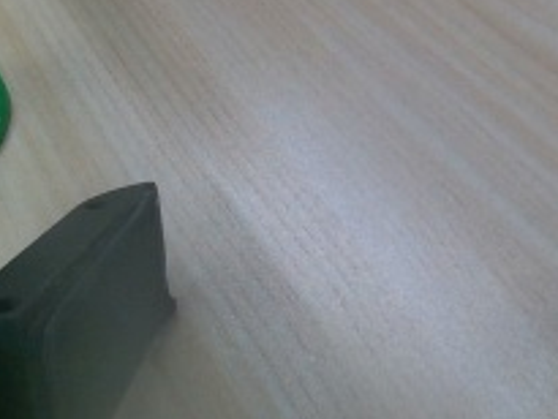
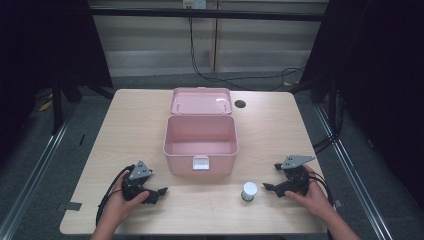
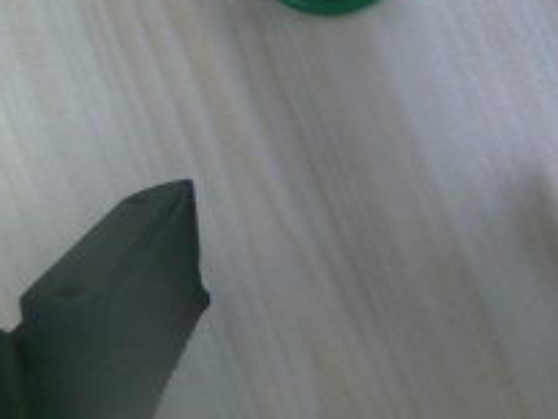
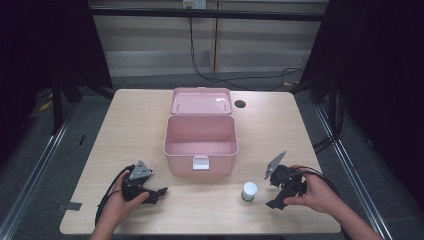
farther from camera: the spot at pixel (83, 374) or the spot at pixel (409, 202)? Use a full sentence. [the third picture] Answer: Of the spot at pixel (83, 374) and the spot at pixel (409, 202), the one farther from the camera is the spot at pixel (409, 202).
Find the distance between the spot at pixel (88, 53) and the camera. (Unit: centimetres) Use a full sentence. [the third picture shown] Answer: The distance from the camera to the spot at pixel (88, 53) is 14.0 centimeters.
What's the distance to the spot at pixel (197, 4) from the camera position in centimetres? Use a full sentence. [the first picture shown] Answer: The spot at pixel (197, 4) is at a depth of 13.5 centimeters.
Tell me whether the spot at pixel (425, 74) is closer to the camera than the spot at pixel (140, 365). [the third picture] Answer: no
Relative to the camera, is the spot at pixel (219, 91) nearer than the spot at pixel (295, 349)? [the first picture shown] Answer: no
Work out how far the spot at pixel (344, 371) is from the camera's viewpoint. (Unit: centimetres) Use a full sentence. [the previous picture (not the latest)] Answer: The photo places the spot at pixel (344, 371) at a depth of 13.8 centimeters.
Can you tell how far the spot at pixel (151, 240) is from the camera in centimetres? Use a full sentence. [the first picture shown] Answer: Judging by eye, the spot at pixel (151, 240) is 8.7 centimeters from the camera.
